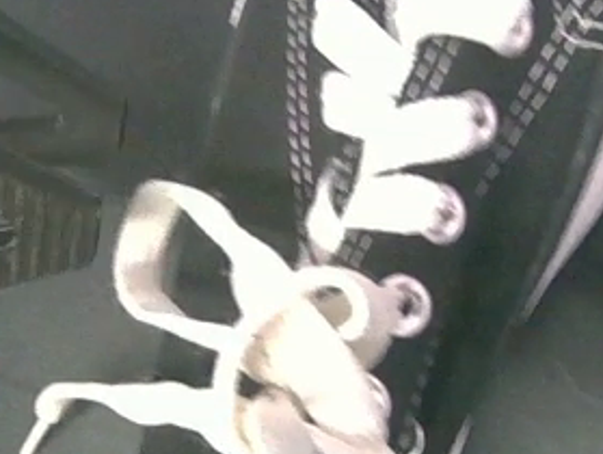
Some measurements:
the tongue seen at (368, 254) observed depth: 13.6 centimetres
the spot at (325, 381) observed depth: 12.5 centimetres
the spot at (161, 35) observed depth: 22.6 centimetres
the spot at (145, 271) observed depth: 17.9 centimetres
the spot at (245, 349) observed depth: 12.8 centimetres
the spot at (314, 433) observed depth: 12.3 centimetres
